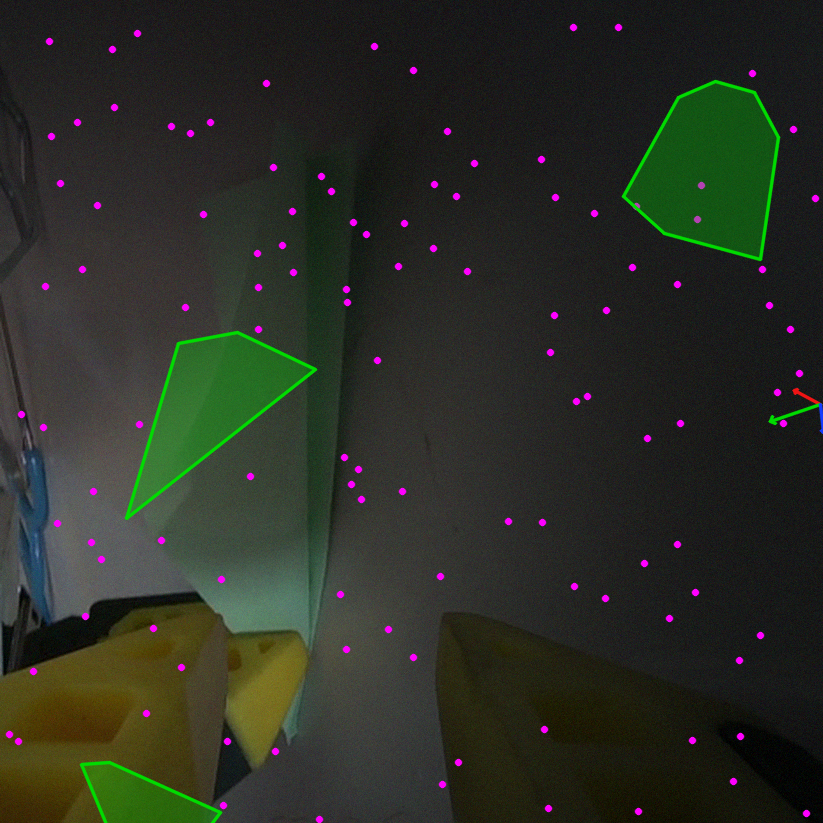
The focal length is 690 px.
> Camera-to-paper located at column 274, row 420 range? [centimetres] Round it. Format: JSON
{"value_cm": 18}
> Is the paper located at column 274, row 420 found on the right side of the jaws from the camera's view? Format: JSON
{"value": false}
